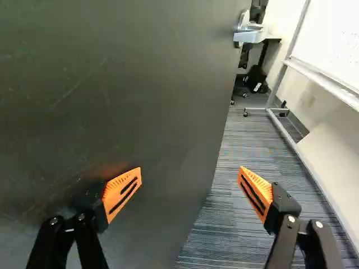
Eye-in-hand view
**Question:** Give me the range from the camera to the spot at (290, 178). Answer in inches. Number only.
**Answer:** 44.1

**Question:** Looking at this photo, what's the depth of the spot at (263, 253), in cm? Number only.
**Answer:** 77.2

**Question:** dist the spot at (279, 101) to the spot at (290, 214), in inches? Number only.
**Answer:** 92.6

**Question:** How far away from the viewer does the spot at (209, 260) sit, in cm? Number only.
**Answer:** 75.9

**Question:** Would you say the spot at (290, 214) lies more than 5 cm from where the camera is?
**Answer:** yes

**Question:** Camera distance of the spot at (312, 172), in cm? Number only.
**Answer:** 106.0

